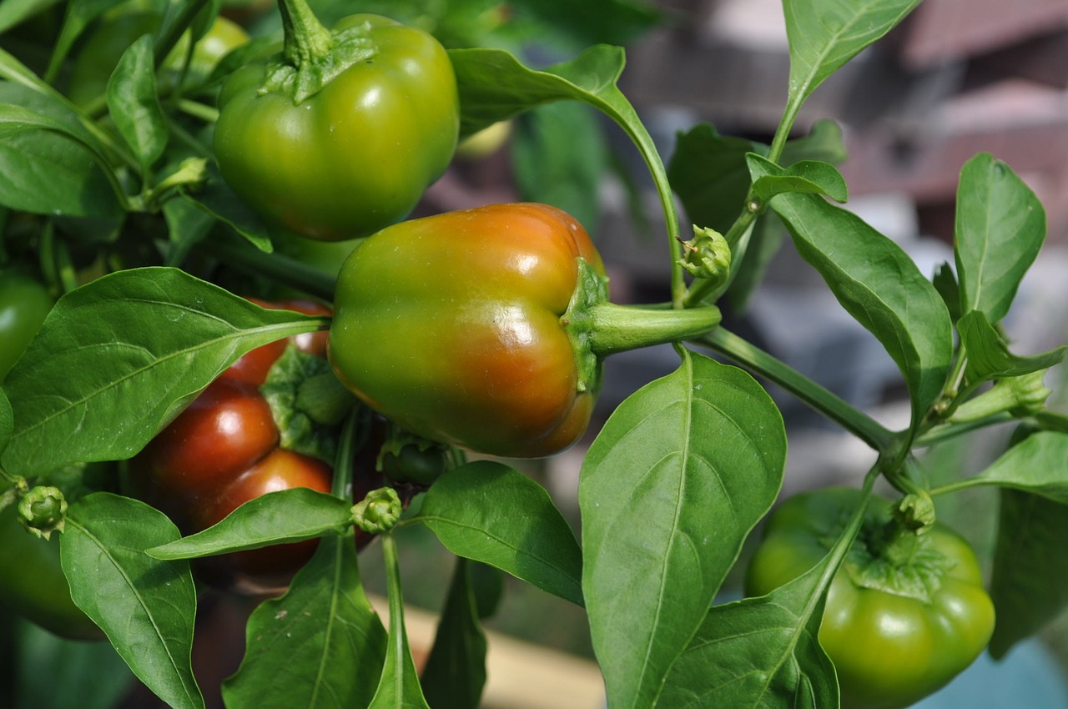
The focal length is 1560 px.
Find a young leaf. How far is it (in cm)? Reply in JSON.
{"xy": [876, 289], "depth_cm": 38.7}
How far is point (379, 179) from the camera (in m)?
0.41
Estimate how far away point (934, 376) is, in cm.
39.3
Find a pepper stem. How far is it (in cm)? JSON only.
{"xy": [622, 326], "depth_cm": 37.8}
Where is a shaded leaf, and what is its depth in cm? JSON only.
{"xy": [506, 526], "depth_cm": 37.7}
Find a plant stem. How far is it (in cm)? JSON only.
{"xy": [800, 388], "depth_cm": 39.8}
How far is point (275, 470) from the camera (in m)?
0.42
